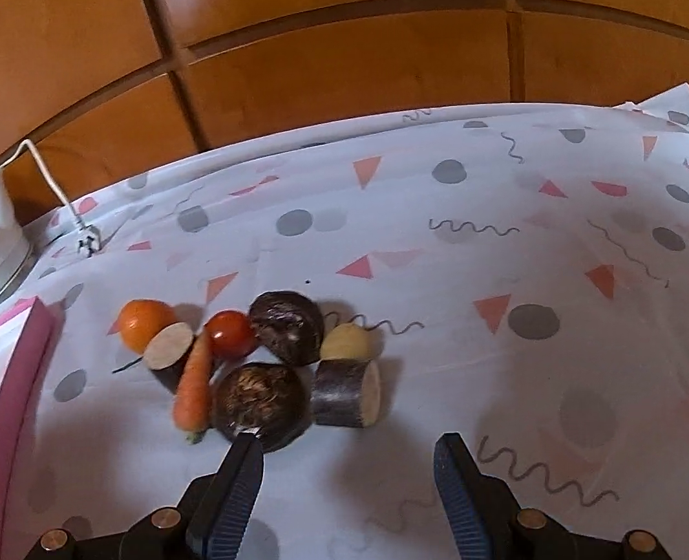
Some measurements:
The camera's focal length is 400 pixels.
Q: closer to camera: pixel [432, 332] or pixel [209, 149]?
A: Pretty sure it's pixel [432, 332].
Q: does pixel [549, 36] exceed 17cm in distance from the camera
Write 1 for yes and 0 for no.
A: 1
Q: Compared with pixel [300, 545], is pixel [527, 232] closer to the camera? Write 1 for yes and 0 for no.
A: 0
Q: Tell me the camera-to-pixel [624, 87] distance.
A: About 38.7cm from the camera.
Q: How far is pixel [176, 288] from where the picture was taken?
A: Around 29.0cm.
